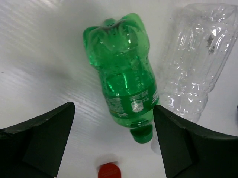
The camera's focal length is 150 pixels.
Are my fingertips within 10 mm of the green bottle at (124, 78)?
no

